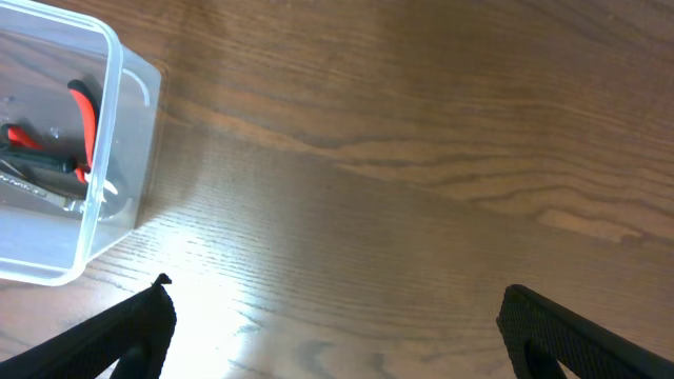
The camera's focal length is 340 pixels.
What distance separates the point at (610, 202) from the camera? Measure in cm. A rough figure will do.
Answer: 36 centimetres
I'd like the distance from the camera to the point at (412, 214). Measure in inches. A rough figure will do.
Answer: 14 inches
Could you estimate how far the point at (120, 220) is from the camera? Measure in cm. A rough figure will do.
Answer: 33 centimetres
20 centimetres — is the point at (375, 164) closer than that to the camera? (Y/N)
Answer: N
